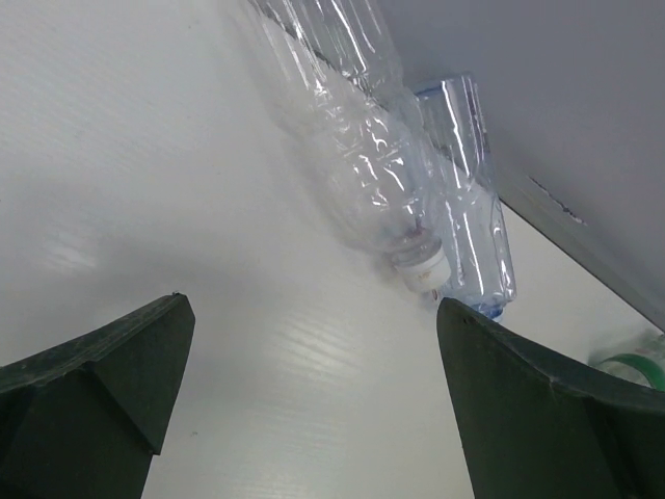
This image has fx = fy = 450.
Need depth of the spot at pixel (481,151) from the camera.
Approx. 28.9 centimeters.
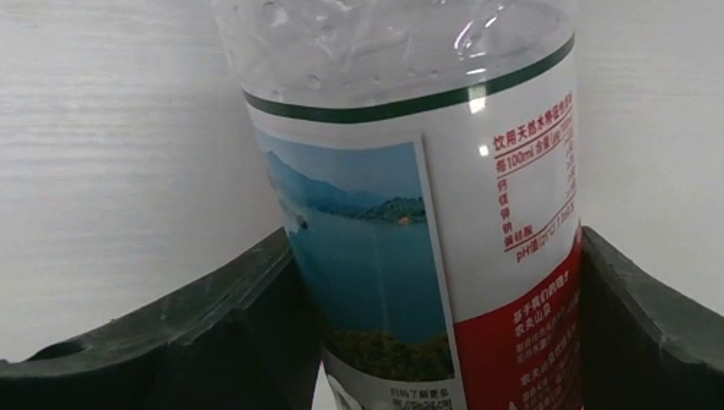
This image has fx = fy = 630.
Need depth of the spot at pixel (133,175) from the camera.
Approx. 17.6 centimeters.
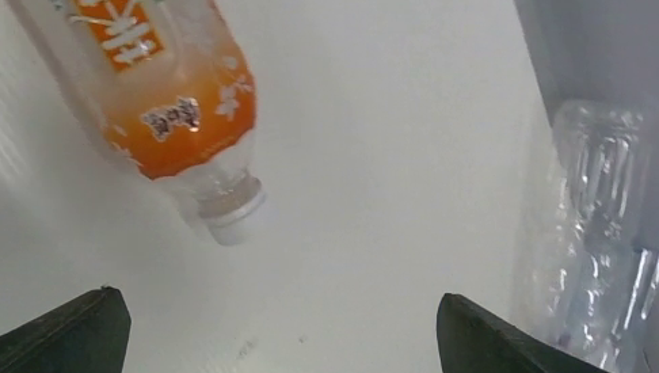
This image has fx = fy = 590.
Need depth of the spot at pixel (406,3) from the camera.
Approx. 34.4 centimeters.
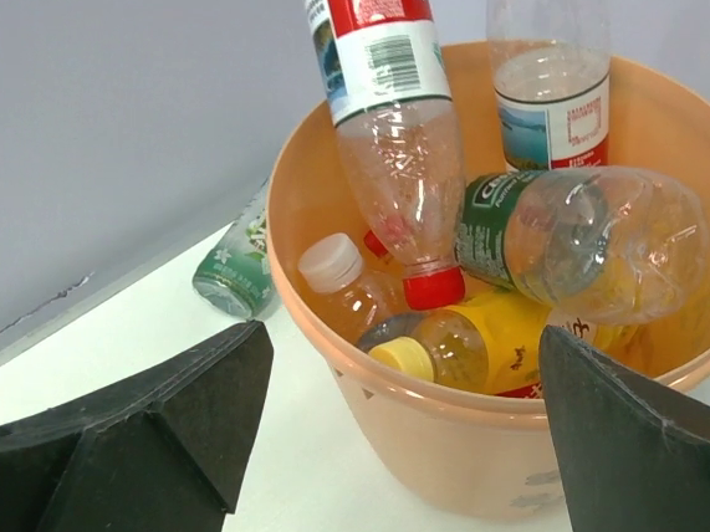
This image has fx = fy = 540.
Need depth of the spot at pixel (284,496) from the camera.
Approx. 41.6 centimeters.
